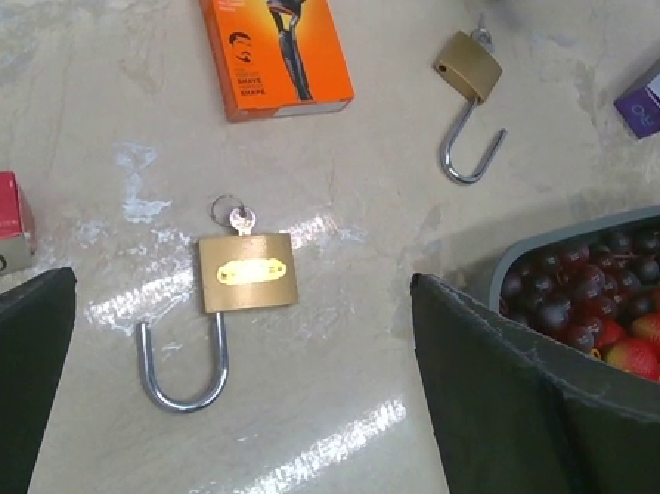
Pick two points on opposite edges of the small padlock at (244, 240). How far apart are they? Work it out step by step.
Physical size ~ 7.2 cm
Edge pixels: (241, 205), (251, 306)
Apparent size = sqrt((251 - 241)**2 + (306 - 205)**2) = 101 px
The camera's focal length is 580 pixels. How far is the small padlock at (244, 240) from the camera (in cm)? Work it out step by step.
Distance = focal length * physical size / apparent size = 580 * 7.2 / 101 = 41.3 cm
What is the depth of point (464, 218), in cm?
48.4
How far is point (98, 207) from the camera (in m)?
0.383
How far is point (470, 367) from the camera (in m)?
0.104
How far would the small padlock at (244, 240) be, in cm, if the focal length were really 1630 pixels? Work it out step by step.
Distance = focal length * physical size / apparent size = 1630 * 7.2 / 101 = 116.2 cm
